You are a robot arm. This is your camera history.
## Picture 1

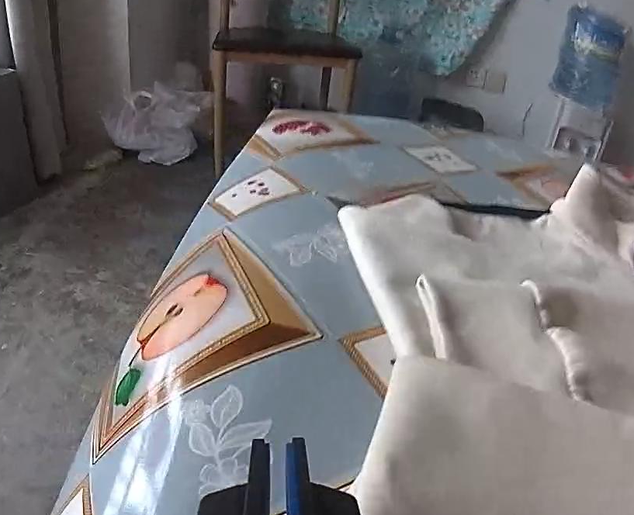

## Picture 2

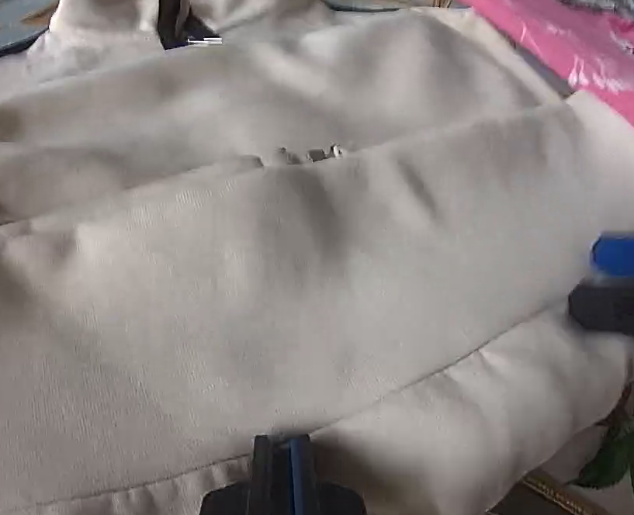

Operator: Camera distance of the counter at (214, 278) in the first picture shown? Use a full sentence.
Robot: The counter at (214, 278) in the first picture shown has a depth from the camera of 286 mm.
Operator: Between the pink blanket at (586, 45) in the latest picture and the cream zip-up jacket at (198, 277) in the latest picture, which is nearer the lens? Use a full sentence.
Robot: Of the cream zip-up jacket at (198, 277) in the latest picture and the pink blanket at (586, 45) in the latest picture, the lower depth value goes to the cream zip-up jacket.
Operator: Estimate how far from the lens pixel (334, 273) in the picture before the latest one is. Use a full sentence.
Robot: The depth of pixel (334, 273) in the picture before the latest one is 287 mm.
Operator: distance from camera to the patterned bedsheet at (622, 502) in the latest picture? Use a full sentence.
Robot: The distance between the lens and the patterned bedsheet at (622, 502) in the latest picture is 135 mm.
